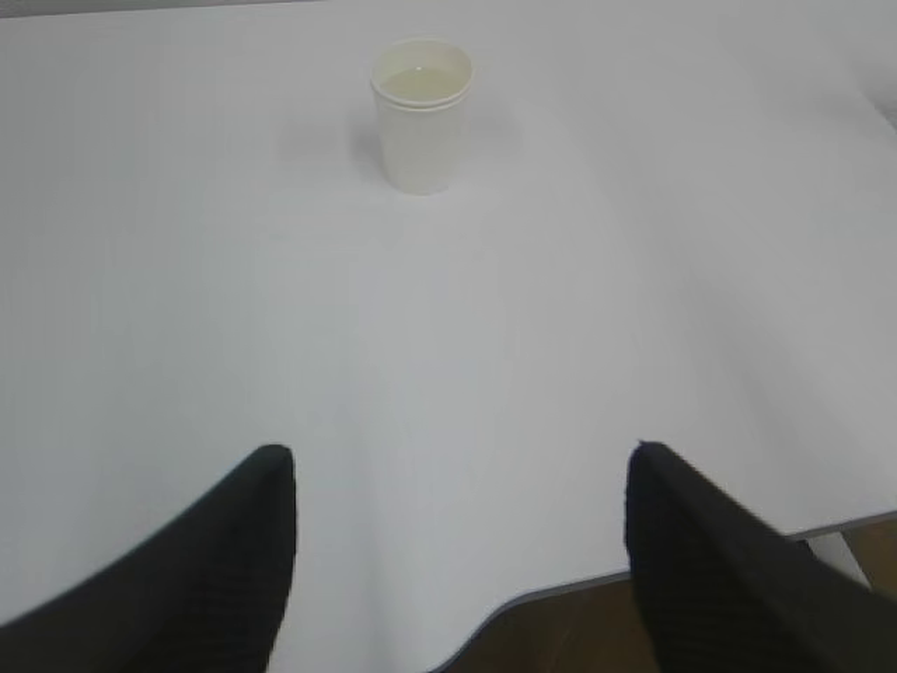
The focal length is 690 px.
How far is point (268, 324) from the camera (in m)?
0.426
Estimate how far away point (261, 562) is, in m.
0.101
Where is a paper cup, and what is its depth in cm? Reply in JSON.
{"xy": [422, 114], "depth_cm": 43.9}
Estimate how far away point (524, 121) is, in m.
0.563
